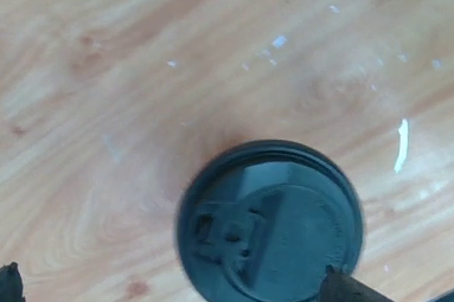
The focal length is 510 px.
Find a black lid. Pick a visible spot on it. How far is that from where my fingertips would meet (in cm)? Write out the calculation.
Where the fingertips would meet: at (170, 277), depth: about 14.9 cm
Black lid: at (268, 223), depth: about 23.4 cm
Forward = object depth - fingertip depth = 23.4 - 14.9 = 8.5 cm
Right of the fingertips: about 4.4 cm
Down from the fingertips: about -1.5 cm
Straight-line distance = sqrt(forward^2 + right^2 + down^2) = sqrt(8.5^2 + 4.4^2 + (-1.5)^2) = 9.7 cm
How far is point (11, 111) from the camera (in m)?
0.35
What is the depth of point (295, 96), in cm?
33.7
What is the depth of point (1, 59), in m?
0.35
